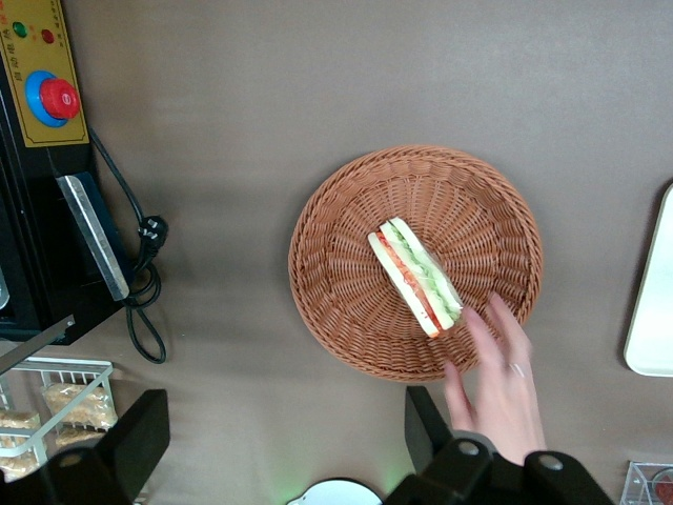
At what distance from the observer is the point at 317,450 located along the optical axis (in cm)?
65.7

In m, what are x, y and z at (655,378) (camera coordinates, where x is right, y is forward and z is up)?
(0.428, 0.549, -0.163)

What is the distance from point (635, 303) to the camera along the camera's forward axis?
51.5 cm

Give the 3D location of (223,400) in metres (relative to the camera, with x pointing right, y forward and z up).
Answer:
(-0.184, 0.645, -0.226)

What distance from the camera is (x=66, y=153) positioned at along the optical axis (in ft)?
1.592

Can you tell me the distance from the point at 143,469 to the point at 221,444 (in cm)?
61.9

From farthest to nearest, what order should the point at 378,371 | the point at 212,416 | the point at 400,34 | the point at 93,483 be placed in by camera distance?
the point at 212,416 > the point at 378,371 > the point at 400,34 > the point at 93,483

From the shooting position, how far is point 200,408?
0.656 metres

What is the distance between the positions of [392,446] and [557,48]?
57.8cm

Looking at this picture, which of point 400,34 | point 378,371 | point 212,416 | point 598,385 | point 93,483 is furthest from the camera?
point 212,416

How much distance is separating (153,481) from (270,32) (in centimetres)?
75.0

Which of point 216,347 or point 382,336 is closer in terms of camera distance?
point 382,336

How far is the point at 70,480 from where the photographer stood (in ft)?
0.309

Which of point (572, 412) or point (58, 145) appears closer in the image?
point (58, 145)

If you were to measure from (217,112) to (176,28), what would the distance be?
0.102m

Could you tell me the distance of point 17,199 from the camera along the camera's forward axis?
41.5 centimetres

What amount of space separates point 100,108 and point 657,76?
65.2 cm

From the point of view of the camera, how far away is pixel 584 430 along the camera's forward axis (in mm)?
588

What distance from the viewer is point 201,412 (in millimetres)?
658

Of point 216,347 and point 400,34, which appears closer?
point 400,34

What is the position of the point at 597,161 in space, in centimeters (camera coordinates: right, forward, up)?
(30.0, 47.0, 11.2)

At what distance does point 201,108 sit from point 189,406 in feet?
1.501

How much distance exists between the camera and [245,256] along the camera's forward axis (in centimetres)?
55.9
